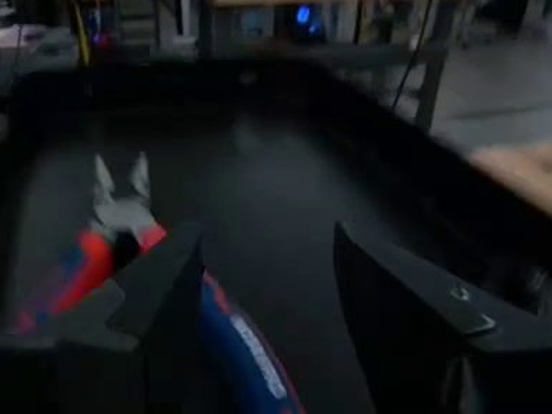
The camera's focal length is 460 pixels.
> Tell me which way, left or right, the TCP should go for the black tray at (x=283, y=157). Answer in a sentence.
To center on the black tray at (x=283, y=157), the arm must translate right.
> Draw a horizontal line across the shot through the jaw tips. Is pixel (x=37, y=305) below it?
Yes.
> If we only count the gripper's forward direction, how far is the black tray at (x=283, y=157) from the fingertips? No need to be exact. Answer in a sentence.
The forward offset of the black tray at (x=283, y=157) from the gripper's fingertips along the gripper's pointing direction is 20 centimeters.
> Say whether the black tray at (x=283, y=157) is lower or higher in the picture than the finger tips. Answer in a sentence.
The black tray at (x=283, y=157) is higher in the picture.
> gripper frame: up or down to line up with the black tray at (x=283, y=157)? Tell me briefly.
Shift down.
